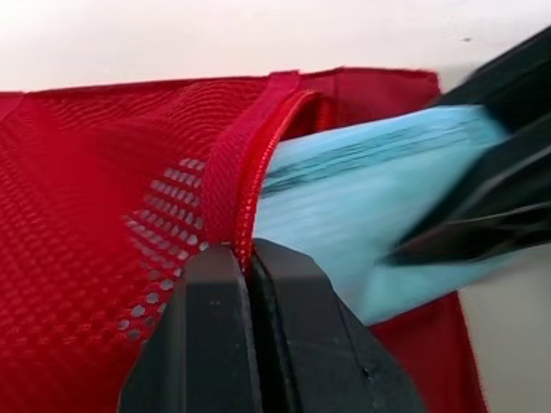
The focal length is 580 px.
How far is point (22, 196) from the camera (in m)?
0.19
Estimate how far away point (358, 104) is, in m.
0.20
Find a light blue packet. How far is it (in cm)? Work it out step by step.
Pixel: (343, 192)
Opposite edges: (366, 123), (408, 310)
Size in the image = √((408 − 366)² + (310 − 123)²) = 192 px
True size ≈ 4.4 cm
Distance from the camera = focal length × true size ÷ size in the image = 580 × 4.4 ÷ 192 = 13.3 cm
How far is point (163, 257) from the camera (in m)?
0.15
